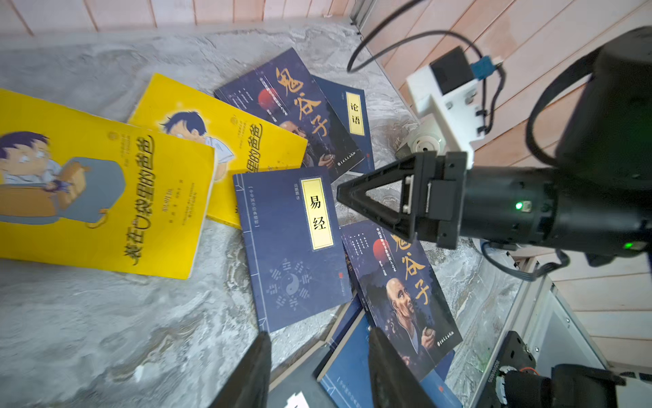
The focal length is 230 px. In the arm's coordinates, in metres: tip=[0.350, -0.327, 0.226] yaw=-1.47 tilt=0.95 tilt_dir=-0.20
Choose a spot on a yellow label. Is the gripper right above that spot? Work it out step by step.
Yellow label: at (318, 214)
Where the gripper would land: (253, 325)
Offset right in the image ≈ 0.070 m
Offset up in the image ≈ 0.132 m
Image right, in the arm's axes = (cos(yaw), sin(yaw)) = (cos(-1.47), sin(-1.47)) = (0.101, -0.995)
Image up, in the arm's axes = (-sin(yaw), cos(yaw)) = (0.995, 0.101)
Move = offset right × image right + offset up × image up = 0.070 × (0.101, -0.995) + 0.132 × (0.995, 0.101) = (0.138, -0.056) m
Target = tip + move = (0.350, -0.327) + (0.138, -0.056) = (0.488, -0.383) m
Length of the move = √(0.138² + (-0.056)²) = 0.149 m
Lined up (within 0.02 m)? 0.149 ≥ 0.02, so no
